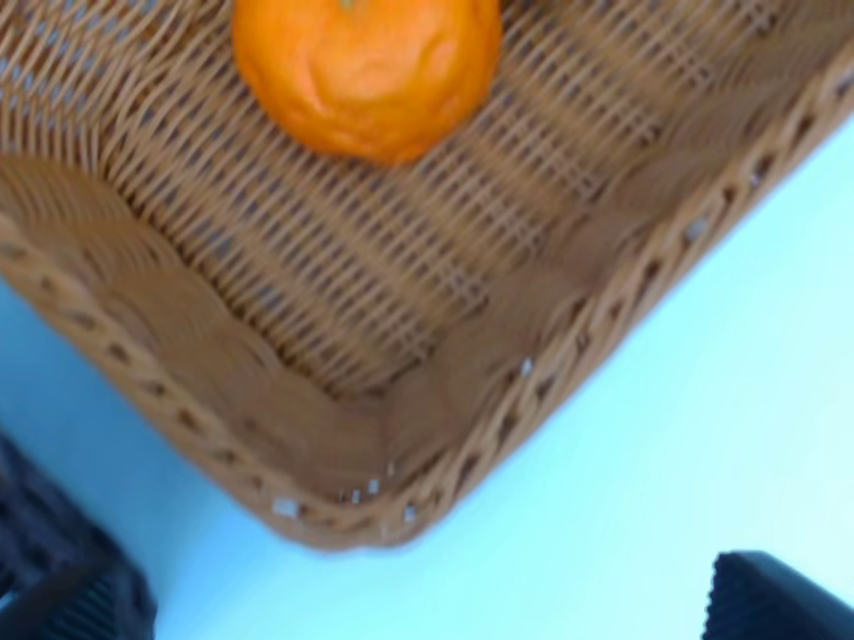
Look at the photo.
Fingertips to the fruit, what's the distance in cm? 14.5 cm
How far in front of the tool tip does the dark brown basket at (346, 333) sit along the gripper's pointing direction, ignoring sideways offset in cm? 16.0 cm
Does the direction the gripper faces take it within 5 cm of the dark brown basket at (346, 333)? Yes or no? yes
